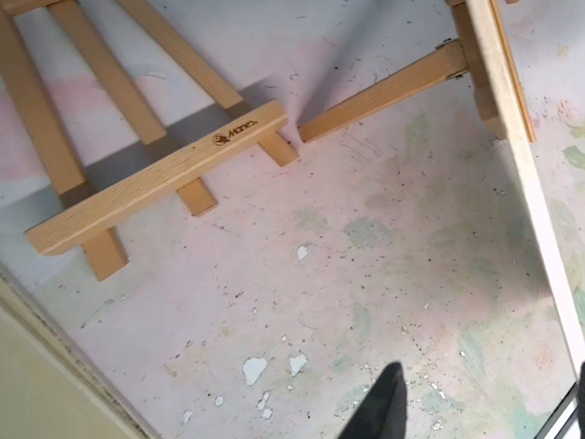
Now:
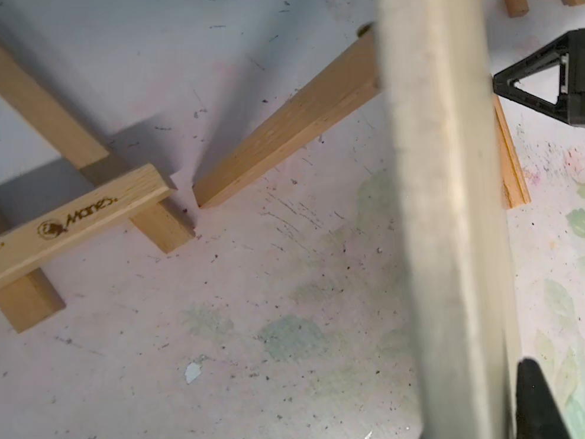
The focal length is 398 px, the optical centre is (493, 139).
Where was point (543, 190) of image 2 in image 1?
[543, 131]
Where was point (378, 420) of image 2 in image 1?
[433, 295]
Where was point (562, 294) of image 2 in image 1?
[564, 210]
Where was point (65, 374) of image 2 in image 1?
[221, 249]
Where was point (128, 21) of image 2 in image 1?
[244, 15]
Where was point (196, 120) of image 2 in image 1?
[292, 81]
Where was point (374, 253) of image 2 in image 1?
[420, 174]
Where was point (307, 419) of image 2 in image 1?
[382, 290]
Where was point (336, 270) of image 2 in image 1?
[394, 185]
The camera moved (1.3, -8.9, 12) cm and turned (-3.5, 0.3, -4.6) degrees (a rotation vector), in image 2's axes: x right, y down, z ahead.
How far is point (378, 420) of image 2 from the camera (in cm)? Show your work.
In image 1: (433, 295)
Lens distortion: small, but non-square pixels can throw off triangulation
Depth by eye: about 32.6 cm
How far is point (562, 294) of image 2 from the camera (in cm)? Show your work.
In image 1: (564, 210)
Lens distortion: small, but non-square pixels can throw off triangulation
Depth by eye: about 41.6 cm
